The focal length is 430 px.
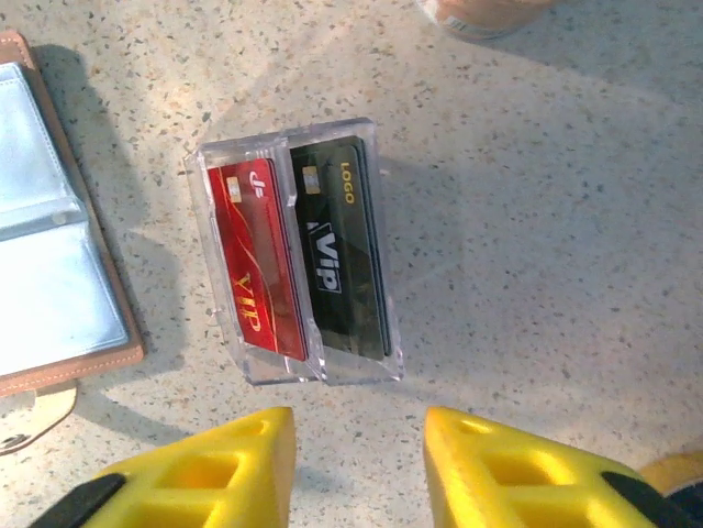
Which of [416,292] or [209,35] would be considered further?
[416,292]

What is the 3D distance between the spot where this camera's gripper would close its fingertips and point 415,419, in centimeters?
17.1

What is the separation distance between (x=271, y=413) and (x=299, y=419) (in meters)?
0.169

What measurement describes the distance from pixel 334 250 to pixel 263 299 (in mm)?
45

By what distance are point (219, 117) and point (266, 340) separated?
4.26 inches

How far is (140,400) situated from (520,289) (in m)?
0.218

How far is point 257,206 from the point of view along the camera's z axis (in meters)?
0.176

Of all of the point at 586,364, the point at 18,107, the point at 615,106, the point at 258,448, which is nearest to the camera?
the point at 258,448

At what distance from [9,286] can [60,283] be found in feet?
0.077

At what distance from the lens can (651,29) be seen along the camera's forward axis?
214mm

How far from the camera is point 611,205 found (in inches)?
9.18

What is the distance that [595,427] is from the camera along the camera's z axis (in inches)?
10.45

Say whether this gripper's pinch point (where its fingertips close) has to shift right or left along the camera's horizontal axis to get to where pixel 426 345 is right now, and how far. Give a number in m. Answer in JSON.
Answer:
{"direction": "right", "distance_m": 0.040}

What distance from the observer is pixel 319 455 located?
25.1 centimetres

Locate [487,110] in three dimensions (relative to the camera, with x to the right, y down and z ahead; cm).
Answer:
(6.8, -7.9, 21.6)

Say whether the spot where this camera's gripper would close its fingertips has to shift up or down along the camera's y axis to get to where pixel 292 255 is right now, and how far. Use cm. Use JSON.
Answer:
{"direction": "up", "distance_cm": 4.0}

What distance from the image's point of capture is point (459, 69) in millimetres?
210

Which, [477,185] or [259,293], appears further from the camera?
[477,185]

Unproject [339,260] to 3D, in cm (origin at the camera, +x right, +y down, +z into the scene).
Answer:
(-0.5, -0.3, 17.0)

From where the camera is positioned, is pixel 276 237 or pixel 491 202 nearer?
pixel 276 237

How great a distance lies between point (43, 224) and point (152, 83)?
8.3cm

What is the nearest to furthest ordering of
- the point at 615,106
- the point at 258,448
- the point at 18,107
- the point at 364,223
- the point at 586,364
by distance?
the point at 258,448
the point at 364,223
the point at 18,107
the point at 615,106
the point at 586,364

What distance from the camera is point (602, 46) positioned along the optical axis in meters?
0.214

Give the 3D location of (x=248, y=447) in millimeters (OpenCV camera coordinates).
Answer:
(-18, 30, 72)

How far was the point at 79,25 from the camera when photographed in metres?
0.190

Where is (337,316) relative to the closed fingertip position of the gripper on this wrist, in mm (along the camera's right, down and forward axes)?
(-8, -15, 87)

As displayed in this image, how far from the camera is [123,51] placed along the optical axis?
194mm
